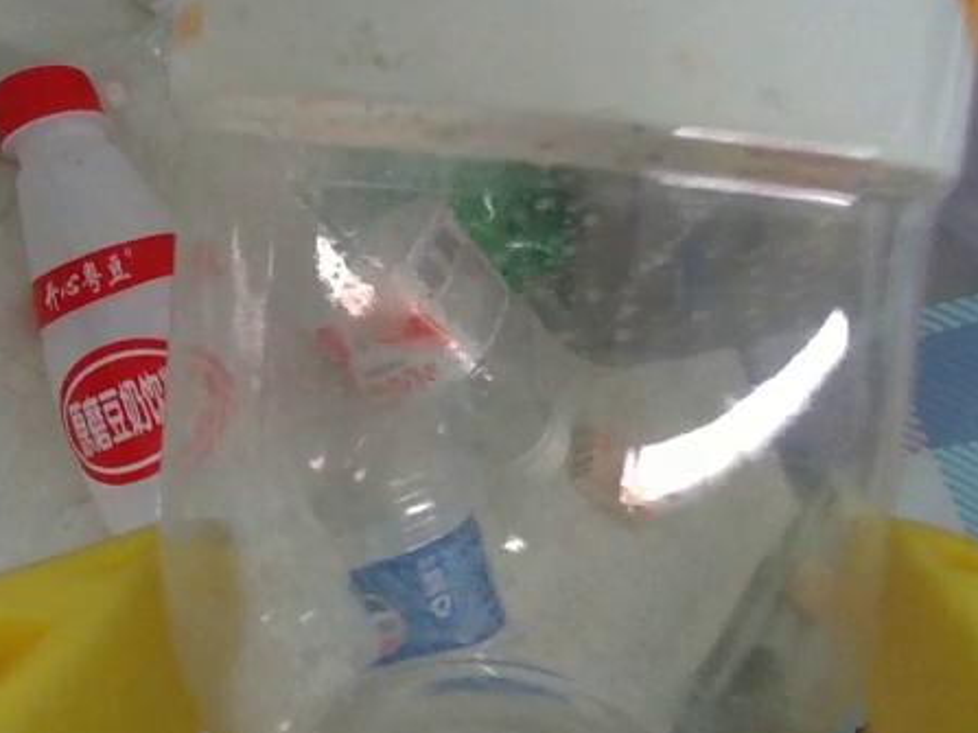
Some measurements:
> Which side edge of the image is the blue label at (432, 600) not nearer to than the red-and-white label at (114, 388), left or right?
left
> In a 180-degree rotated copy of this photo, is the gripper to the right of the red-and-white label at (114, 388)?
no
> If the blue label at (432, 600) is ranked as more distant from the camera than the red-and-white label at (114, 388), is that ranking wrong or correct?
wrong
